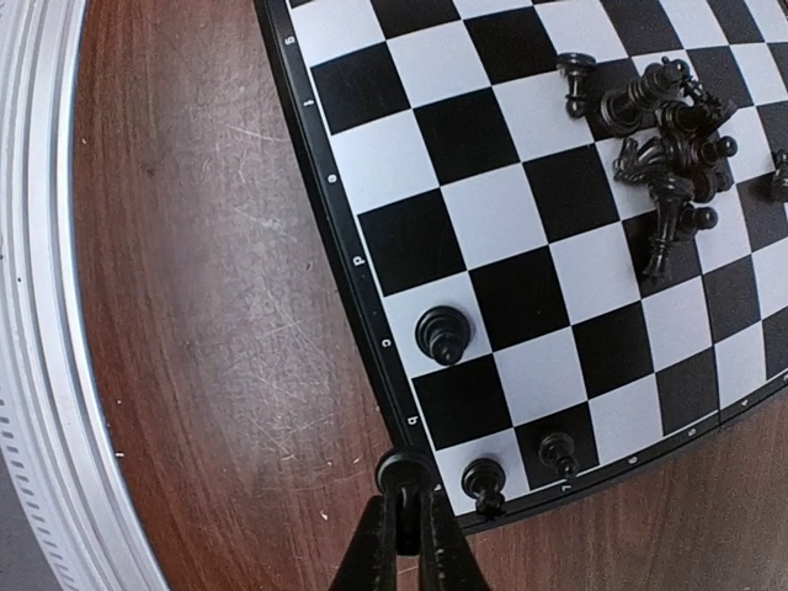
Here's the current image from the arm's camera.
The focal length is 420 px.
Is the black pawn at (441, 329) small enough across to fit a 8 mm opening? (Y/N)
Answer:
N.
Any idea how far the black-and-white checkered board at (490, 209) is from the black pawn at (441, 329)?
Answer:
About 46 mm, straight-line.
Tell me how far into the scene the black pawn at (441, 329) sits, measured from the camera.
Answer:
Roughly 141 mm.
